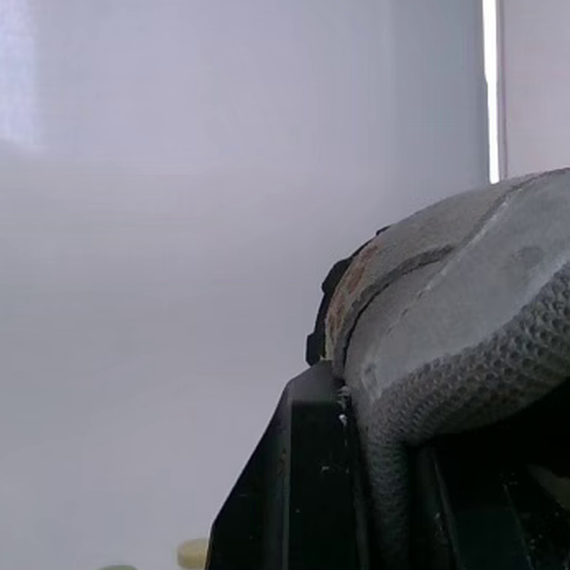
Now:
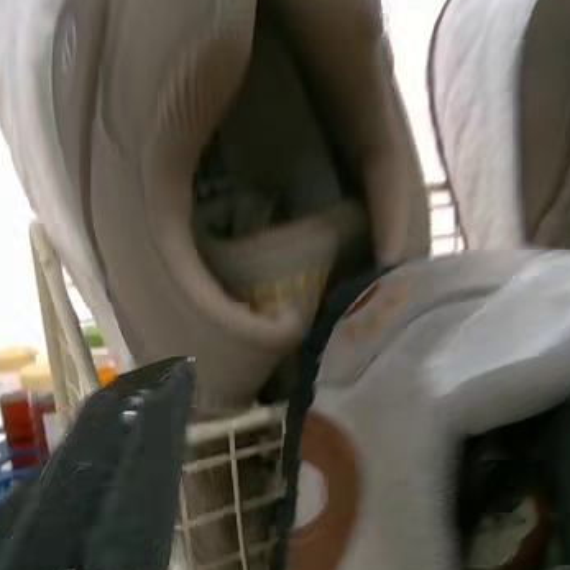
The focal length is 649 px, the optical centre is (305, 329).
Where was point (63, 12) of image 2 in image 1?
hidden
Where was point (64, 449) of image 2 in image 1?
on the gripper
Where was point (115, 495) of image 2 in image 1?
on the gripper
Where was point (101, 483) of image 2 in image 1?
on the gripper
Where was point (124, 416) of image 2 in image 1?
on the gripper
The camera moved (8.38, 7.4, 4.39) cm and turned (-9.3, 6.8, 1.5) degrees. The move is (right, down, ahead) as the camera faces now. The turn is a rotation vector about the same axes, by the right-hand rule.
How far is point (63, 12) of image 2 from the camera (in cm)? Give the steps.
In image 1: hidden, so can't triangulate
Estimated depth ≈ 13.9 cm
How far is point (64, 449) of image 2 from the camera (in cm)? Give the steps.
In image 1: it moves with the camera, so can't triangulate
Estimated depth ≈ 7.2 cm
